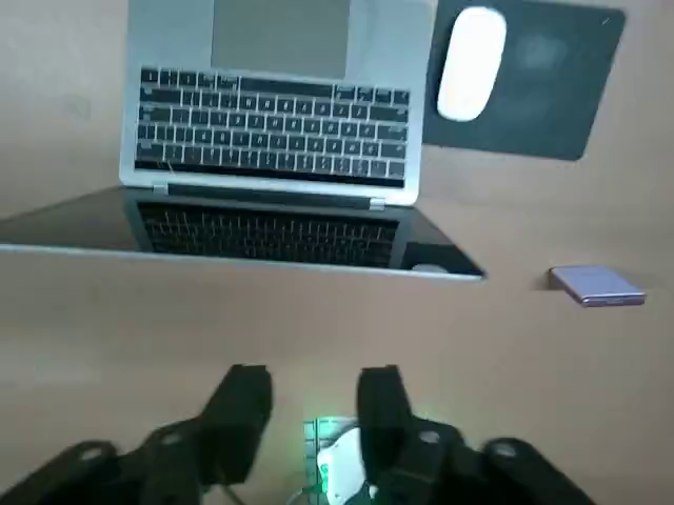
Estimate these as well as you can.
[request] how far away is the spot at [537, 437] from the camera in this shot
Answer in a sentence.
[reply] I'd say 672 mm.
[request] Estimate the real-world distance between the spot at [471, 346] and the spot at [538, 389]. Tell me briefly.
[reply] Estimated: 142 mm.
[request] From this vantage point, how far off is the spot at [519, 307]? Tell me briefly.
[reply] Somewhere near 582 mm.
